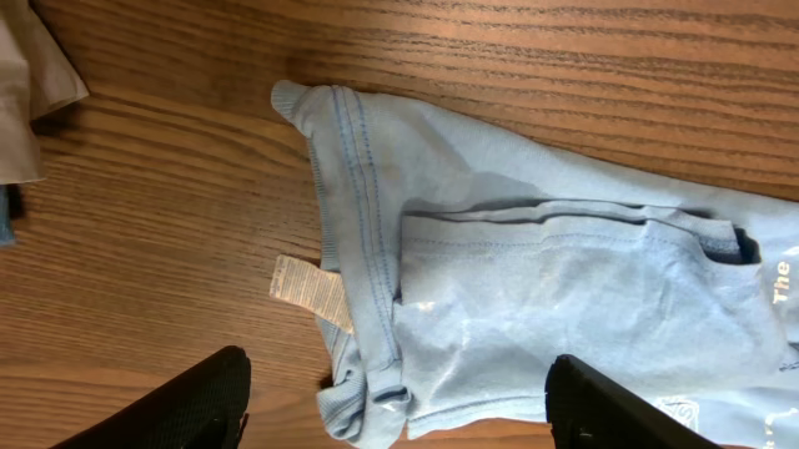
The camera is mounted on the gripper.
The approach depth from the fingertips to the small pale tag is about 10.0 cm.
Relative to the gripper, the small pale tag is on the left.
